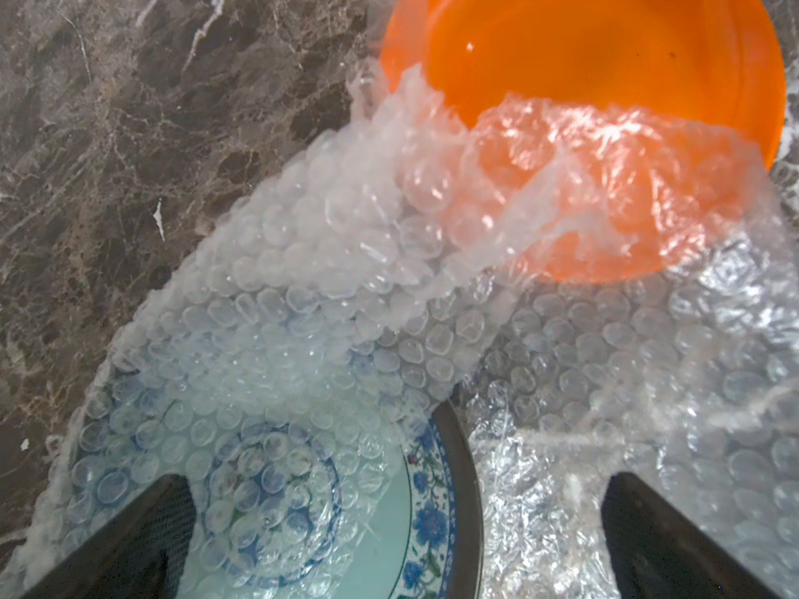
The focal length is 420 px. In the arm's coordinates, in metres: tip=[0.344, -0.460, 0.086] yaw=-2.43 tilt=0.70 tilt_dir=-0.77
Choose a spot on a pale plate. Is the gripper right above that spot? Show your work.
Pale plate: at (386, 540)
Where the gripper would land: (409, 445)
Offset right in the image ~ -0.009 m
Offset up in the image ~ -0.032 m
Image right, in the arm's axes = (cos(yaw), sin(yaw)) = (cos(-2.43), sin(-2.43)) = (-0.757, -0.653)
Image up, in the arm's axes = (-sin(yaw), cos(yaw)) = (0.653, -0.757)
Move = offset right * image right + offset up * image up = -0.009 * (-0.757, -0.653) + (-0.032) * (0.653, -0.757) = (-0.014, 0.030) m
New position = tip + move = (0.344, -0.460) + (-0.014, 0.030) = (0.330, -0.430) m
Length of the move = sqrt((-0.014)**2 + 0.030**2) = 0.033 m
Lined up (within 0.02 m)? 0.033 >= 0.02, so no
